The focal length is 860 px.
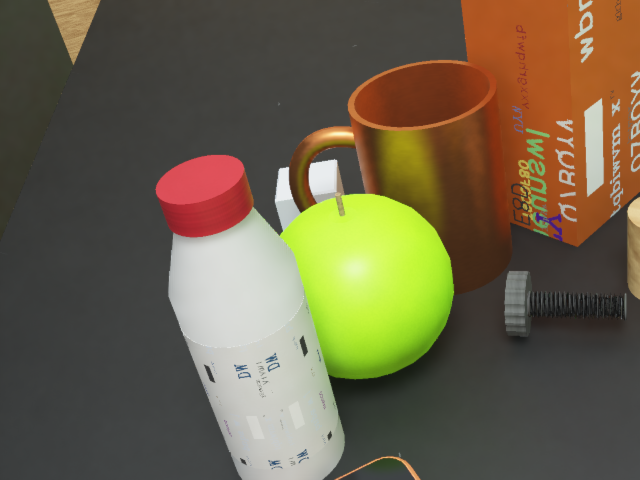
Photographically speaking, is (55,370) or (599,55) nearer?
(599,55)

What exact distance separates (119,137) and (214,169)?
37.4 centimetres

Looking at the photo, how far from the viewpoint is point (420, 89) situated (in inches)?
16.69

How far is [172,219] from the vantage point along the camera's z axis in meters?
0.279

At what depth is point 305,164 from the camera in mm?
413

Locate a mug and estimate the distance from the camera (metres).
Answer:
[429,158], 0.372 metres

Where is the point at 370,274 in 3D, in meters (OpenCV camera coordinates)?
(0.020, 0.013, 0.336)

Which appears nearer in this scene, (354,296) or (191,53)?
(354,296)

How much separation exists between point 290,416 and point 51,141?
417mm

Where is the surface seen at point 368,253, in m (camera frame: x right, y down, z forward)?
(0.019, 0.005, 0.339)

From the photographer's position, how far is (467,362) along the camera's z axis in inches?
14.85

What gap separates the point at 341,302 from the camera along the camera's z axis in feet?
1.102

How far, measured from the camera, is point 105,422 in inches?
15.48

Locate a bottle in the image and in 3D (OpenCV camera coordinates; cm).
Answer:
(248, 325), at (-2.4, 2.9, 29.0)

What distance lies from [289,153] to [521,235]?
182 millimetres

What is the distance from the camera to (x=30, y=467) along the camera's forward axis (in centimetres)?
38.0

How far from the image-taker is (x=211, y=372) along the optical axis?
1.006 feet

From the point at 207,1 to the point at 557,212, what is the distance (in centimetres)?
53.7

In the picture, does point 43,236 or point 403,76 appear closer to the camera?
point 403,76
